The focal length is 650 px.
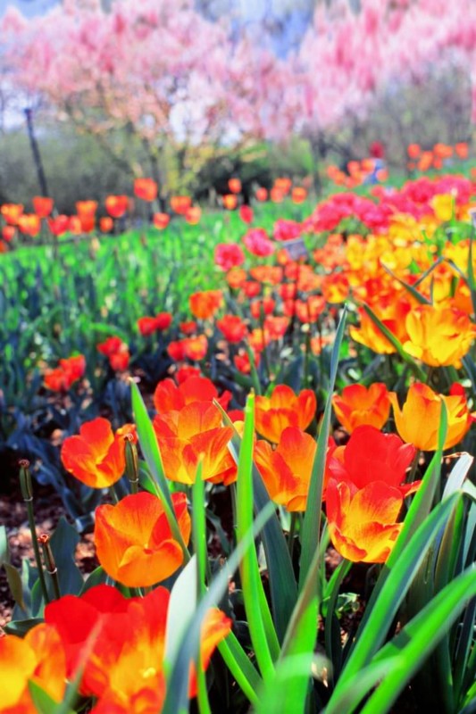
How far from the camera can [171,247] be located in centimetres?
453

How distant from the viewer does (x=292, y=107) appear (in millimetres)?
10594

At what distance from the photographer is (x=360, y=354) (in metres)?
1.86

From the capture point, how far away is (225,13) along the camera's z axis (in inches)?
435

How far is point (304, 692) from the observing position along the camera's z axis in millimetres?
469

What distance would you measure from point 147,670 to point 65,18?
38.8ft

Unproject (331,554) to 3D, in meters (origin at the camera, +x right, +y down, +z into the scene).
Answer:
(0.19, 0.39, 1.29)

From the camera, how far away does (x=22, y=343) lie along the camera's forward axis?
240cm

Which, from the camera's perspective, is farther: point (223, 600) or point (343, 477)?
point (223, 600)

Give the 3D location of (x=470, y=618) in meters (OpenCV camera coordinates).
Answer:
(0.26, 0.29, 0.71)

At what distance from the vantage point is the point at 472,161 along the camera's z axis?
947cm

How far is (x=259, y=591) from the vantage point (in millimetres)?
590

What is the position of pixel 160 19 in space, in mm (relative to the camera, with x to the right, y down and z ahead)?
(-1233, -5365, 10258)

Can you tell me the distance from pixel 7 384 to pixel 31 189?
10.5 meters

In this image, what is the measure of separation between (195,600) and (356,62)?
11341 mm

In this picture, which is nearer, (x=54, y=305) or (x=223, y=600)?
(x=223, y=600)

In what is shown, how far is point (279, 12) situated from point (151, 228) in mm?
6634

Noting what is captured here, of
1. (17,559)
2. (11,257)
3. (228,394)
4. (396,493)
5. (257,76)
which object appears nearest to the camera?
(396,493)

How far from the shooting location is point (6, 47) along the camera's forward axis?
38.1ft

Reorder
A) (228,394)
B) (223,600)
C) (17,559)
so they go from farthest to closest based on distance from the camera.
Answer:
(17,559) → (228,394) → (223,600)

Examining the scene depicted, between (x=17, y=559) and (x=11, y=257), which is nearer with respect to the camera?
(x=17, y=559)

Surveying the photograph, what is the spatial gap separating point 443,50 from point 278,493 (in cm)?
1247

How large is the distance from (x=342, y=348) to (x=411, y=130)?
15068 millimetres
